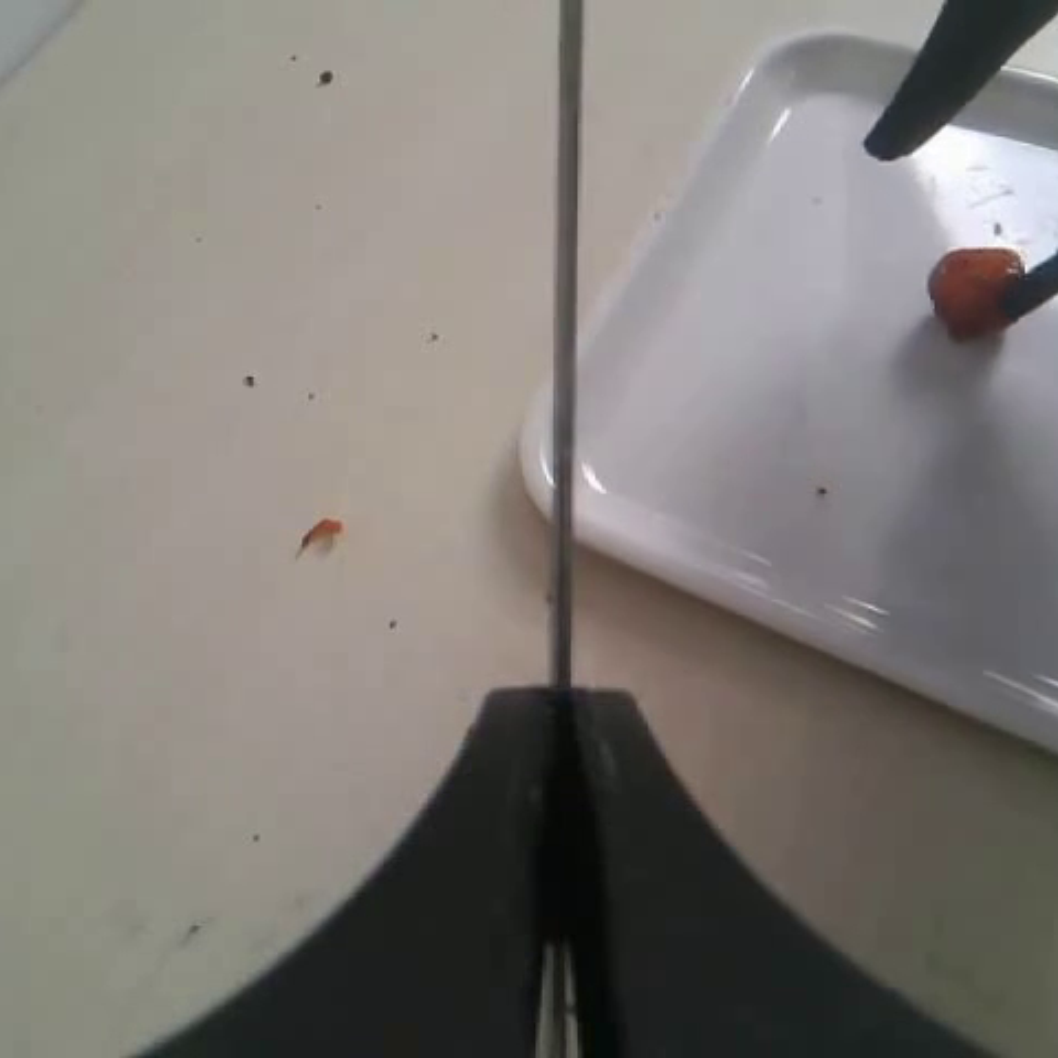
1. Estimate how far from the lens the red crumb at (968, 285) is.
~0.276 metres
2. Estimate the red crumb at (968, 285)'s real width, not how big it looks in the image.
~0.018 metres
